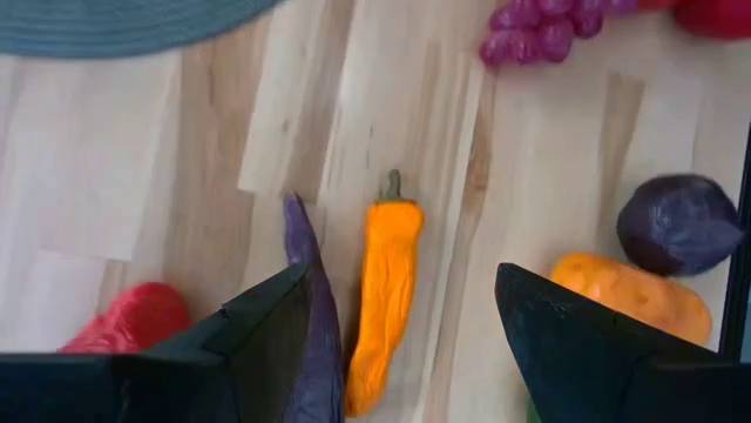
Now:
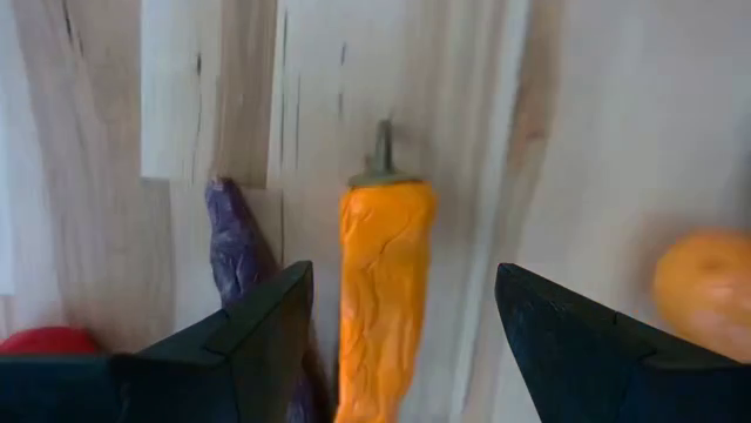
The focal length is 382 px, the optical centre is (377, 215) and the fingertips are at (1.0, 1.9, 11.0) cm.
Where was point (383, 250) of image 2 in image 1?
[394, 240]
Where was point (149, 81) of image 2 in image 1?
[253, 133]
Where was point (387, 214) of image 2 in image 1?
[397, 220]
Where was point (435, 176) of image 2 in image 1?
[421, 206]
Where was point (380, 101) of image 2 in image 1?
[392, 158]
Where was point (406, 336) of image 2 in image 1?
[404, 295]
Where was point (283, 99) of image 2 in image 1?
[333, 152]
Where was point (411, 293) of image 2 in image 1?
[410, 266]
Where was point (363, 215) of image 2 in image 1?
[382, 219]
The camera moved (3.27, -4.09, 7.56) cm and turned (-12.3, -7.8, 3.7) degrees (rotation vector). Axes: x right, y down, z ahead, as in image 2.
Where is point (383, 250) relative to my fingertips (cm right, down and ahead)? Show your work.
Same point in image 1: (394, 240)
Lens distortion: small
Without the rotation = (394, 240) rotated by (12.3, 7.8, -3.7) degrees = (446, 154)
Parallax in y = 154 - 250 = -96 px
Pixels from centre = 154 - 215 = -61 px
Depth = (focal length * move down - pixels from centre * move ahead) / parallax = (382 * (-4.09) - (-61) * 7.56) / (-96) = (-1562.38 - (-461.16)) / (-96) = -1101.22 / (-96) = 11.5 cm
Right of the camera = (x - centre x) * depth / focal length = (383 - 377) * 11.5 / 382 = 0.2 cm
Down from the camera = (y - centre y) * depth / focal length = (250 - 215) * 11.5 / 382 = 1.1 cm
From the fingertips = (right, down, depth) - fingertips = (0.2, 1.1, 11.5) - (1.0, 1.9, 11.0) = (-0.8, -0.8, 0.5) cm
Between the fingers? maybe
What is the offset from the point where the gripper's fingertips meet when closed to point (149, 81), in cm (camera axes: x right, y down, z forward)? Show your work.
Same point in image 1: (253, 133)
Lens distortion: small
Without the rotation = (253, 133) rotated by (12.3, 7.8, -3.7) degrees = (294, 53)
Parallax in x = 294 - 149 = 145 px
Pixels from centre = 294 - 377 = -83 px
Depth = (focal length * move right - pixels from centre * move ahead) / parallax = (382 * 3.27 - (-83) * 7.56) / 145 = (1249.14 - (-627.48)) / 145 = 1876.62 / 145 = 12.9 cm
Right of the camera = (x - centre x) * depth / focal length = (149 - 377) * 12.9 / 382 = -7.7 cm
Down from the camera = (y - centre y) * depth / focal length = (81 - 215) * 12.9 / 382 = -4.5 cm
From the fingertips = (right, down, depth) - fingertips = (-7.7, -4.5, 12.9) - (1.0, 1.9, 11.0) = (-8.7, -6.4, 1.9) cm
Between the fingers? no
